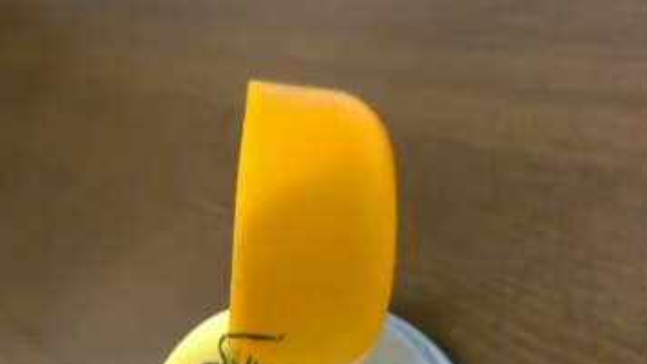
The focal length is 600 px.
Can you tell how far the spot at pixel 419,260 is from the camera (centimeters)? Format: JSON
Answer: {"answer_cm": 33.3}
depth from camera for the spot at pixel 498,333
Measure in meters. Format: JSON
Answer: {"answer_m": 0.297}
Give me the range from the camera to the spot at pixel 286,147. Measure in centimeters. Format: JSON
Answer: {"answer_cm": 11.8}
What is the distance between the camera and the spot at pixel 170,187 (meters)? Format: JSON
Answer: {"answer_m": 0.459}
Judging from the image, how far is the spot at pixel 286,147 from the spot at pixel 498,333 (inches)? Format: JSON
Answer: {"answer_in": 8.5}
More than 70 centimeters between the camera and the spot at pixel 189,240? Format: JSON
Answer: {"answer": false}
